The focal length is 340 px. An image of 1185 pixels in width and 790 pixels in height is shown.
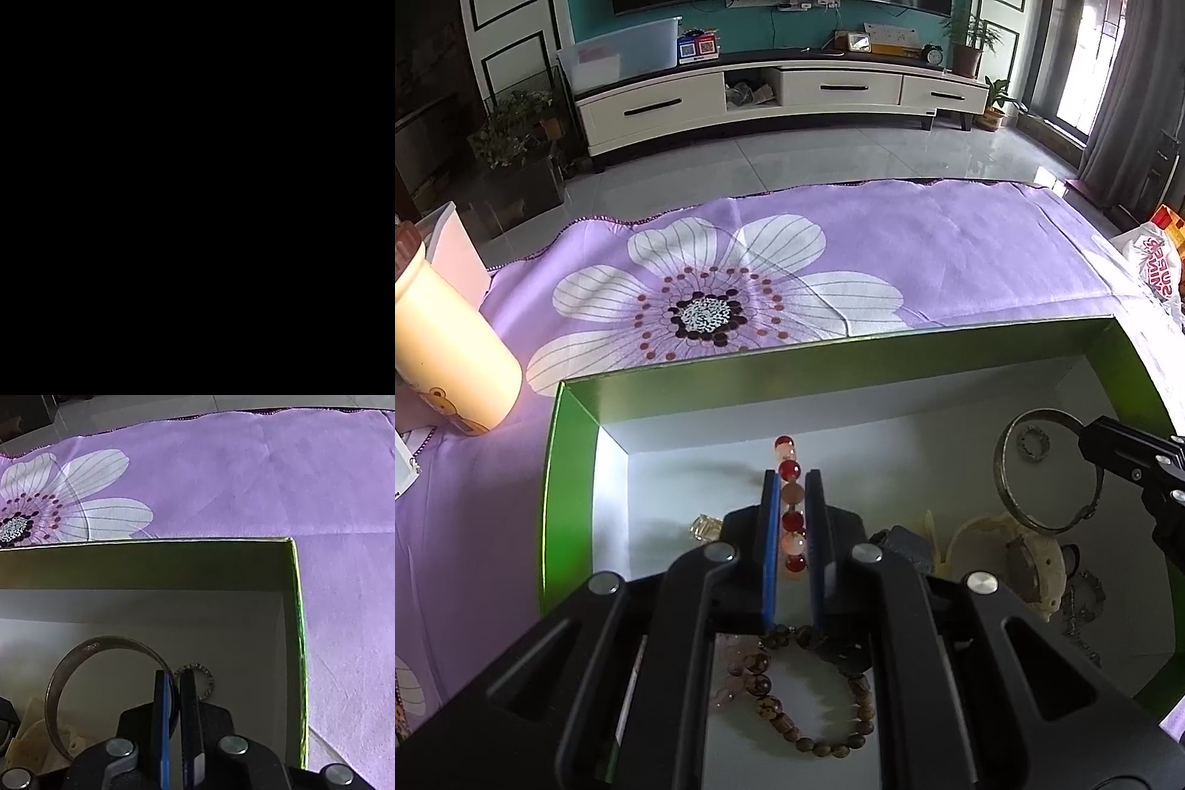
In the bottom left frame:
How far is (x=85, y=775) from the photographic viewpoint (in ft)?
0.213

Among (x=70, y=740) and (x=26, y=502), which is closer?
(x=70, y=740)

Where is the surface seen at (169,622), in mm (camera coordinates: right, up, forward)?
(-15, -16, 187)

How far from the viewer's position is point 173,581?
6.20 inches

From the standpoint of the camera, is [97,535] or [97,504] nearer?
[97,535]

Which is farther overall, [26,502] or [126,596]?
[26,502]

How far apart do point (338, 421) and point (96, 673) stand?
343 millimetres

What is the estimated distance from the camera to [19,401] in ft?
4.063

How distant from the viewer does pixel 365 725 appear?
0.151m

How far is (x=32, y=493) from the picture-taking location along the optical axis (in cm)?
30.3

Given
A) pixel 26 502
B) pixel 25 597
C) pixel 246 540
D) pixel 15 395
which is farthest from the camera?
pixel 15 395

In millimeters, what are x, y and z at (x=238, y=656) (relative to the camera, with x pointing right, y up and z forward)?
(22, -34, 178)

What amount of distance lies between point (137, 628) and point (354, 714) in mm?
131

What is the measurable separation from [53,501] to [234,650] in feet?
0.716

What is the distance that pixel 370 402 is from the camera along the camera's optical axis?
1218 mm

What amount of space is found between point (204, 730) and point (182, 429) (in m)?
0.319

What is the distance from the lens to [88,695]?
176mm

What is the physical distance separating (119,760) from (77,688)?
11.9 centimetres

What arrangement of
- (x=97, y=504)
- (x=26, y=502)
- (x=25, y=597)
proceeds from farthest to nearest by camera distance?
(x=26, y=502) > (x=97, y=504) > (x=25, y=597)

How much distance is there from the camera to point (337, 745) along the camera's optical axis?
0.485 feet

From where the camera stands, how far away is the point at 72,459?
0.320 metres

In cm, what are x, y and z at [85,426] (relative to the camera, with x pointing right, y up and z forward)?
(-48.3, 73.7, 131.0)

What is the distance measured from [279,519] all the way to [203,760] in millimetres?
196
